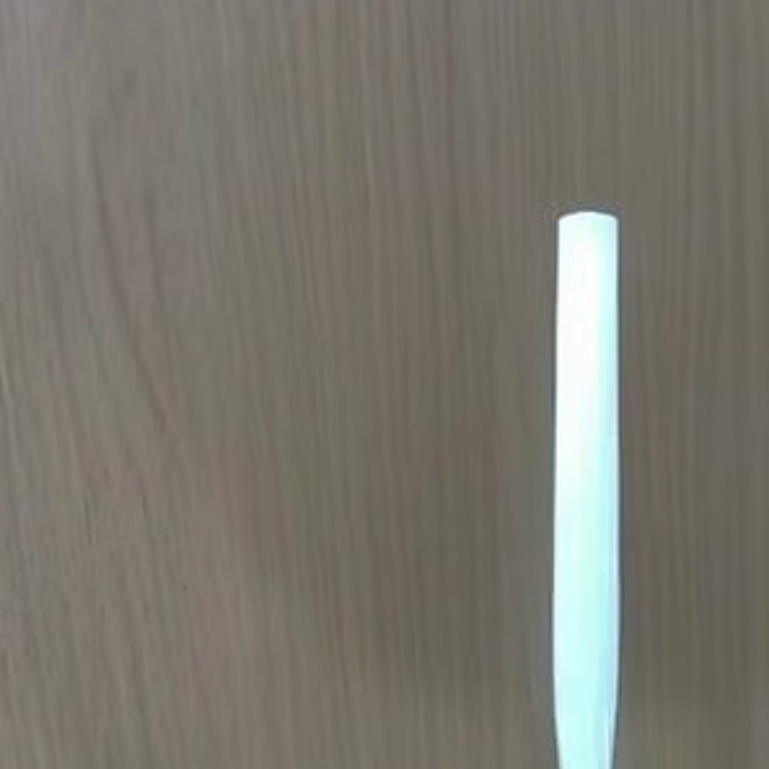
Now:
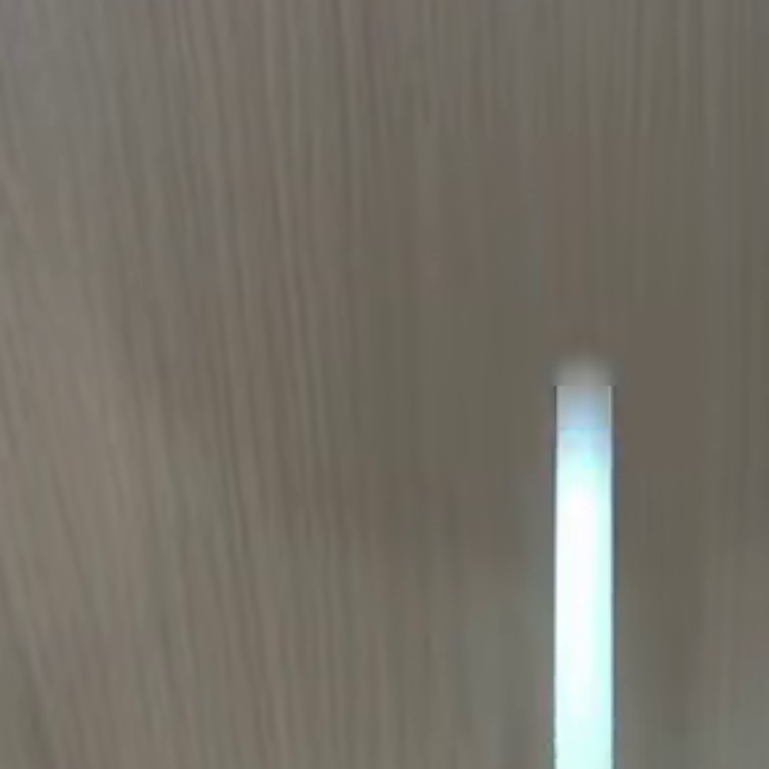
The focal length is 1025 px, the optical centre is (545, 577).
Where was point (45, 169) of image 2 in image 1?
[197, 398]
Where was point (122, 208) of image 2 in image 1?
[257, 424]
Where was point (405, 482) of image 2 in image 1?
[484, 640]
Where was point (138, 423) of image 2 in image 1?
[263, 601]
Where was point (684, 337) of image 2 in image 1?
[733, 497]
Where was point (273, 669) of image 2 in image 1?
out of view
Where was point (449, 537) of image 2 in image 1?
[522, 686]
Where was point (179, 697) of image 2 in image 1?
out of view
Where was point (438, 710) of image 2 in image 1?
out of view
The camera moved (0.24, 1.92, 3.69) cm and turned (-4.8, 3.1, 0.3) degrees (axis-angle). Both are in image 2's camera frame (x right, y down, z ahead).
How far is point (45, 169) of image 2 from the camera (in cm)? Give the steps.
In image 1: (197, 398)
Lens distortion: small
Without the rotation = (197, 398) rotated by (4.8, -3.1, -0.3) degrees = (126, 305)
Disparity in y = 305 − 169 = 136 px
Pixels from centre = 305 − 577 = -272 px
Depth = (focal length × move down − pixels from centre × move ahead) ÷ disparity = (1025 × 1.92 − (-272) × 3.69) ÷ 136 = (1968 − (-1003.68)) ÷ 136 = 2971.68 ÷ 136 = 21.9 cm
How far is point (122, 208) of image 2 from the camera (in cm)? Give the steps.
In image 1: (257, 424)
Lens distortion: small
Without the rotation = (257, 424) rotated by (4.8, -3.1, -0.3) degrees = (190, 333)
Disparity in y = 333 − 208 = 125 px
Pixels from centre = 333 − 577 = -244 px
Depth = (focal length × move down − pixels from centre × move ahead) ÷ disparity = (1025 × 1.92 − (-244) × 3.69) ÷ 125 = (1968 − (-900.36)) ÷ 125 = 2868.36 ÷ 125 = 22.9 cm
